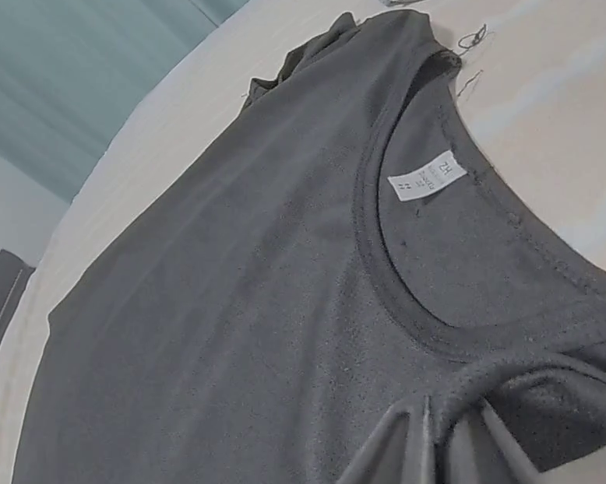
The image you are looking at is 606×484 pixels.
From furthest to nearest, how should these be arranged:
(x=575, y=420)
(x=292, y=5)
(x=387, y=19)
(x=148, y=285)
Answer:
(x=292, y=5) → (x=148, y=285) → (x=387, y=19) → (x=575, y=420)

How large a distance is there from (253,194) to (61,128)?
232.8cm

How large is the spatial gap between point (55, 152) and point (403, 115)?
2.585m

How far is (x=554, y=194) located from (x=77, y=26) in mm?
2093

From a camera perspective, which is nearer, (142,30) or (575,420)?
(575,420)

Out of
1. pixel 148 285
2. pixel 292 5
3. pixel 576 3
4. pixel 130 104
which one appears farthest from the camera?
pixel 130 104

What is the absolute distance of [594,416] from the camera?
78 mm

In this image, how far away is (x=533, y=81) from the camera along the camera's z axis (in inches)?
6.20

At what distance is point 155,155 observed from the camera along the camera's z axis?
66.8cm

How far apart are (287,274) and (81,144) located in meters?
2.415

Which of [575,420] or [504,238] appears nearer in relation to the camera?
[575,420]

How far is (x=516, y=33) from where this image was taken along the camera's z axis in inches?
7.24

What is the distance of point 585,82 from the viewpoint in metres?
0.134

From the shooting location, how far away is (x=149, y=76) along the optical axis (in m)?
1.803

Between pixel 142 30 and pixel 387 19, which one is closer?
pixel 387 19

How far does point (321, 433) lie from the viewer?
146mm

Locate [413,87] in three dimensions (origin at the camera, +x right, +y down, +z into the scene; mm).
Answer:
(60, -87, 210)

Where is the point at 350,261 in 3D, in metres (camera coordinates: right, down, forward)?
(0.021, 0.009, 0.178)

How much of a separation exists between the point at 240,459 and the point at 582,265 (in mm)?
156

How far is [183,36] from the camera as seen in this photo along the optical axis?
5.316 feet

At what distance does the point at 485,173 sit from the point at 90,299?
0.423 m

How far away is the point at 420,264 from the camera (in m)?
0.151

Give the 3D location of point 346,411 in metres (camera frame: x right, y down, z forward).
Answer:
(0.013, 0.061, 0.143)
